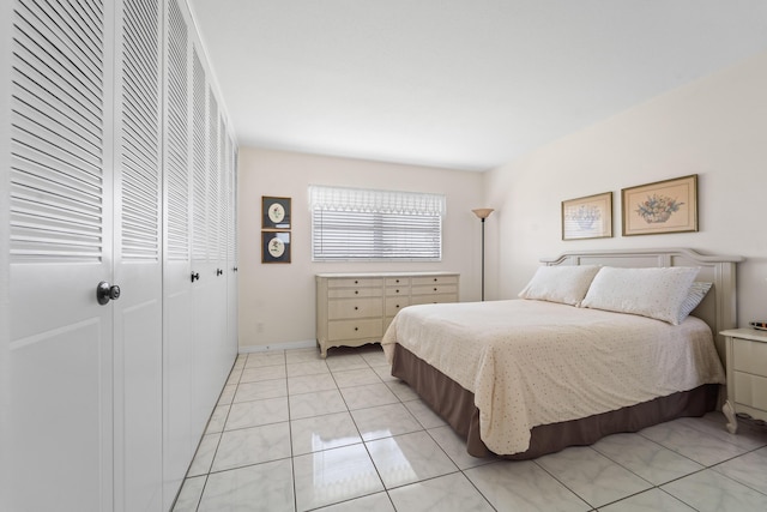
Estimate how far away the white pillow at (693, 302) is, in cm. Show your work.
Endpoints: (708, 281), (680, 322)
Physical size ≈ 35.6 cm
Size in pixels = √((708 − 680)² + (322 − 281)²) = 50 px
Focal length ≈ 310 px
Depth = focal length × physical size ÷ size in pixels = 310 × 35.6 ÷ 50 = 220.7 cm
